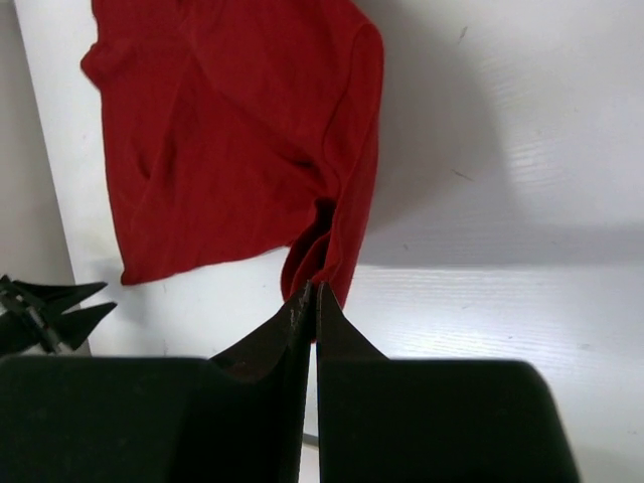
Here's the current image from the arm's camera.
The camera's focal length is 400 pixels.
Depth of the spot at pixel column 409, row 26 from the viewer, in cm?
29.3 centimeters
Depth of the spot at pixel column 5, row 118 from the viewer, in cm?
71.8 centimeters
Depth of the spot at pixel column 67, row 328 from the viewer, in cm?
52.2 centimeters
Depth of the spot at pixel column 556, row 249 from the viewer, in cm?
25.9 centimeters
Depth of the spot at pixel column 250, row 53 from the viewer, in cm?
30.6 centimeters
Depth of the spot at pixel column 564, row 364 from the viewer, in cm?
26.7 centimeters
